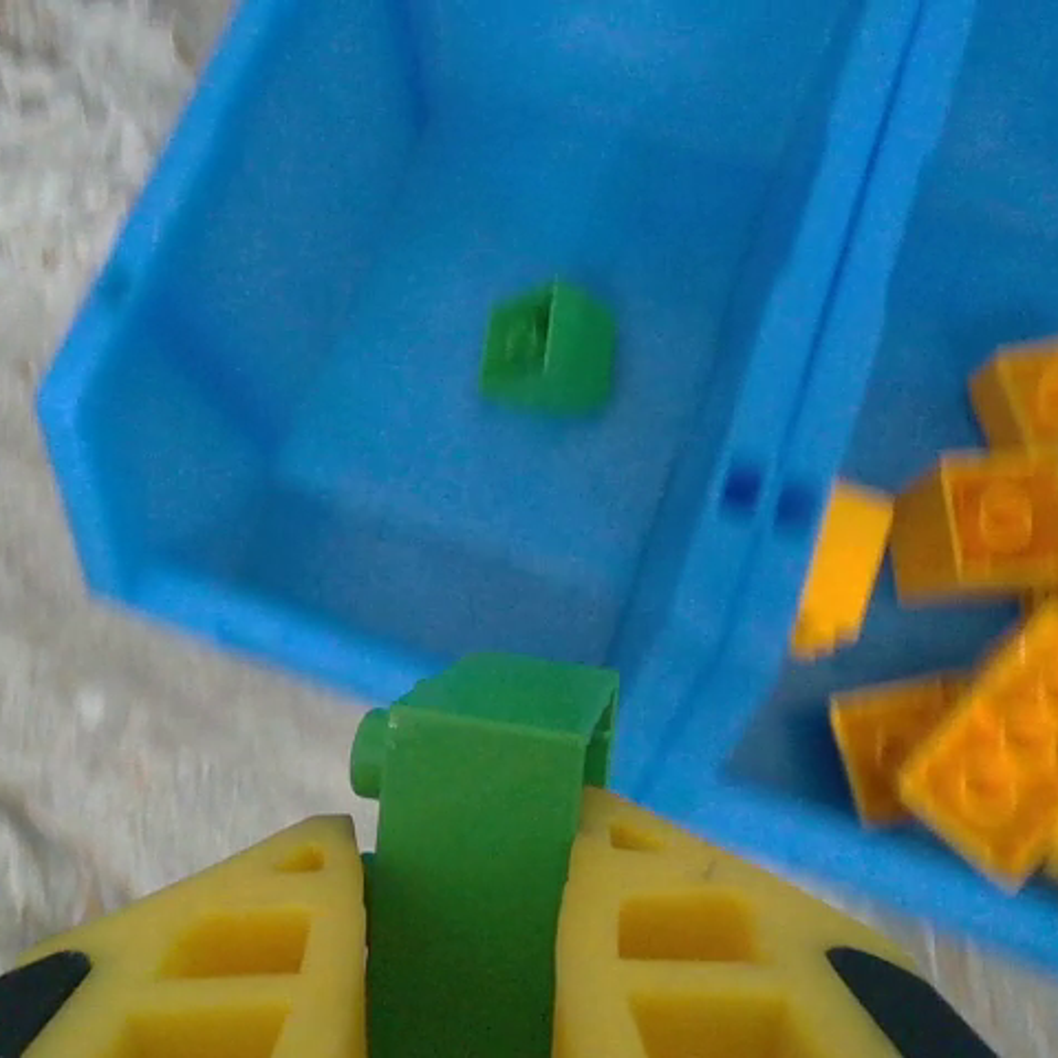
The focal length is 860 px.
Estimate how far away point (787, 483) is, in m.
0.165
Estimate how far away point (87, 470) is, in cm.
19.6
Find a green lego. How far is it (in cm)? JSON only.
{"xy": [547, 362], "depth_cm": 26.3}
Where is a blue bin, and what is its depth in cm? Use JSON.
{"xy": [294, 483], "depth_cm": 29.1}
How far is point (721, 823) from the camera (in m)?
0.202
